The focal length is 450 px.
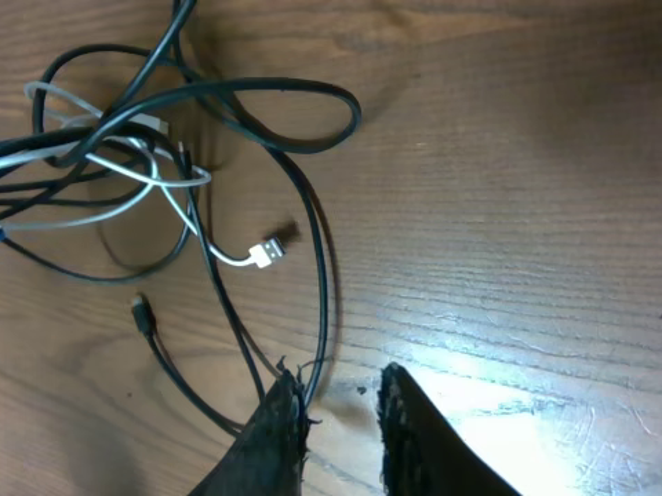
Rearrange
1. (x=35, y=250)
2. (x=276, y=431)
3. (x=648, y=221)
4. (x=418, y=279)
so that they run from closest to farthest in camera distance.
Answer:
1. (x=276, y=431)
2. (x=648, y=221)
3. (x=418, y=279)
4. (x=35, y=250)

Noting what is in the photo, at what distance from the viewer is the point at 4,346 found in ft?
1.417

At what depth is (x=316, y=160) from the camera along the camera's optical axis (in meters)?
0.264

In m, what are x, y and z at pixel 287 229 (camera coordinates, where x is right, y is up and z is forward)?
(-0.027, 0.012, 0.276)

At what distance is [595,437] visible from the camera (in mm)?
210

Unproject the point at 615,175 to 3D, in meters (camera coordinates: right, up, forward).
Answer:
(0.127, 0.032, 0.198)

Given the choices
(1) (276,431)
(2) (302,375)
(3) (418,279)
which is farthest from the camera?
(2) (302,375)

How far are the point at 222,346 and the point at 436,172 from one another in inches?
7.21

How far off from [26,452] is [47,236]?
220 millimetres

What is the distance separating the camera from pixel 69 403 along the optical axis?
1.284 ft

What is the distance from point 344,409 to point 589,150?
19.1 centimetres

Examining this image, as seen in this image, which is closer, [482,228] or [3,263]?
[482,228]

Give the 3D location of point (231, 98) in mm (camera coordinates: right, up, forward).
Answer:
(-64, 96, 285)

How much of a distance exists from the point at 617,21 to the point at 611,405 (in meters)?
0.172

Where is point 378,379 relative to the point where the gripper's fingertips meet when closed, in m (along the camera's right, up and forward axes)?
(0.028, -0.041, 0.162)

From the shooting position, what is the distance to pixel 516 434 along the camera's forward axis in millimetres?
226

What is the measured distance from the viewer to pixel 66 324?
38.4 centimetres

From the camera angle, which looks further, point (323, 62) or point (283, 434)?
point (323, 62)

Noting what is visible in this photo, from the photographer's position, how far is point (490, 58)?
21.7 cm

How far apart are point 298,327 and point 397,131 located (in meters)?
0.131

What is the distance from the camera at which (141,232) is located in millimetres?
333

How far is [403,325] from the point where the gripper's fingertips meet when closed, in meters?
0.159

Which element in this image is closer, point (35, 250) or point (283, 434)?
point (283, 434)

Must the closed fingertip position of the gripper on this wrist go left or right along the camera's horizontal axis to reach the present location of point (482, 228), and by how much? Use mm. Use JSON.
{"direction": "right", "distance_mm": 77}

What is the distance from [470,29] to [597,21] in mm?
55

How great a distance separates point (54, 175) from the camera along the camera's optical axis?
37.4cm

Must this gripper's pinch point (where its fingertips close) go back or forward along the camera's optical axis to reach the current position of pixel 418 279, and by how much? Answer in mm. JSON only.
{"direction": "forward", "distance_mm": 147}
